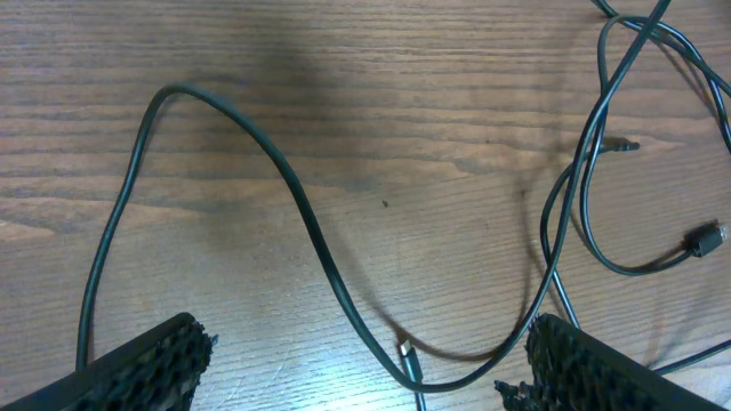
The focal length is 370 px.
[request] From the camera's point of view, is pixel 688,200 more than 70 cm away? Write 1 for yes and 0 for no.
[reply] 0
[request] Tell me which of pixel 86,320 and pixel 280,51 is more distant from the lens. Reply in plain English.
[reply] Pixel 280,51 lies farther out.
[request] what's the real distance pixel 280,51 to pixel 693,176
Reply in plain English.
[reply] Looks like 33.8 cm.
